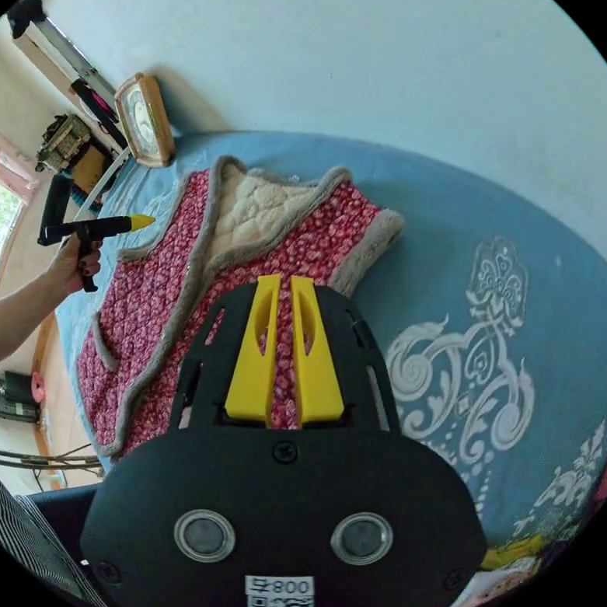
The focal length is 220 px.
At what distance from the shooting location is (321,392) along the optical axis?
0.221 ft

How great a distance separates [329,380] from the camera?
0.232 feet

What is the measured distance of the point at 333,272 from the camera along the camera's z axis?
0.274 metres

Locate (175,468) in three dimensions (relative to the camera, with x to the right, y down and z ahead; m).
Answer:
(-0.030, 0.042, 0.040)

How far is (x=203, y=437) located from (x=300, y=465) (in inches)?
1.01

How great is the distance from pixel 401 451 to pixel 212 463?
4.9 cm

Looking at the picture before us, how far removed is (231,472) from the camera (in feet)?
0.139

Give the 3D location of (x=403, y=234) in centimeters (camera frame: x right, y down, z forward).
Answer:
(14.6, -9.7, 28.8)

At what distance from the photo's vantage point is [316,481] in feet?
0.140

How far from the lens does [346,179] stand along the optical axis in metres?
0.287

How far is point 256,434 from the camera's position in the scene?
51 mm

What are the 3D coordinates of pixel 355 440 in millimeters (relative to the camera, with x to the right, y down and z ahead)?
(14, 36, 51)

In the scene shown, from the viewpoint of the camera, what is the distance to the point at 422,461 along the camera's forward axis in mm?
47

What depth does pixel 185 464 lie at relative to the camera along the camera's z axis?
4.1 cm
